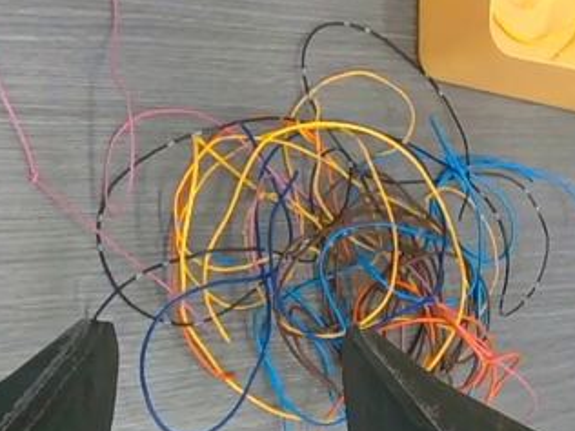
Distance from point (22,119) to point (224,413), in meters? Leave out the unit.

0.166

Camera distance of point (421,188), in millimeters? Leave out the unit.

416

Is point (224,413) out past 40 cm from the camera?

no

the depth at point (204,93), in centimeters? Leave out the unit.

35.2

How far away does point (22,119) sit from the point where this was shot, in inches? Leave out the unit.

12.1

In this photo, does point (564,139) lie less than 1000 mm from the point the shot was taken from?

yes

